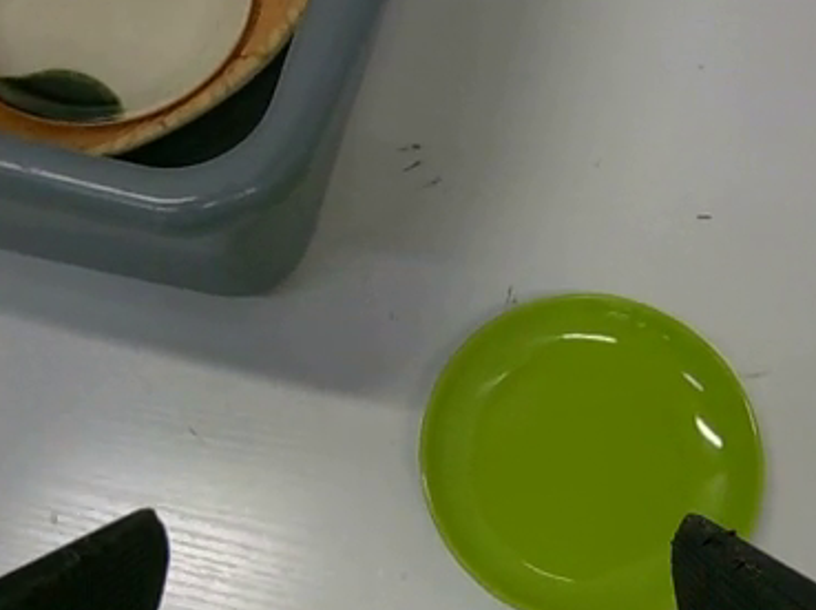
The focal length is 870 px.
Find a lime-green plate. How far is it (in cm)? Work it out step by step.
Position in the image: (587, 421)
Opposite edges: (474, 577), (700, 338)
Apparent span = √((700 - 474)² + (577 - 338)²) = 329 px
Actual span ≈ 14.9 cm
Depth = focal length · actual span / apparent span = 870 · 14.9 / 329 = 39.4 cm
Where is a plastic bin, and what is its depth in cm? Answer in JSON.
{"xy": [213, 206], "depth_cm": 27.0}
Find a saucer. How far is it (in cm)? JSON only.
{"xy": [93, 7], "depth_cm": 42.9}
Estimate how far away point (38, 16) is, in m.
0.427
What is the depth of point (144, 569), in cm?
14.0
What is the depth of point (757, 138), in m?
0.440
